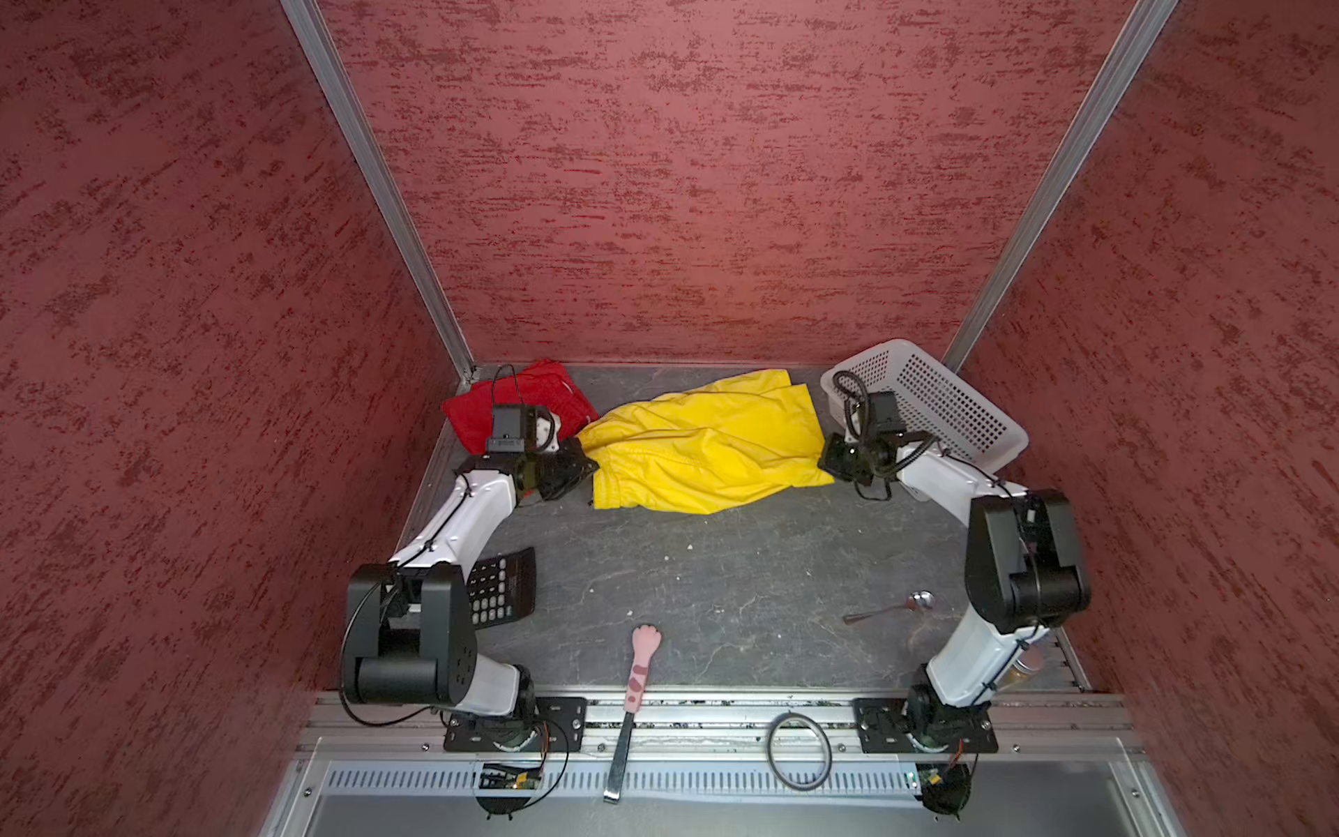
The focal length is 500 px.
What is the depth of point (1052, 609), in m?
0.495
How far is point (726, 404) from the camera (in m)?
1.086
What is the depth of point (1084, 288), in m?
0.865
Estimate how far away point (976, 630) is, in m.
0.575
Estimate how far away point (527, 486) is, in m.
0.669
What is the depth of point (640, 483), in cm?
93.9
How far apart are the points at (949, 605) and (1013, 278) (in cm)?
68.0
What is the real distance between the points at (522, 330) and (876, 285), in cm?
81.4
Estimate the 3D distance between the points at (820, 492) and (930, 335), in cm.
50.6
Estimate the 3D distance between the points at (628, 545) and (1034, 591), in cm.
64.1
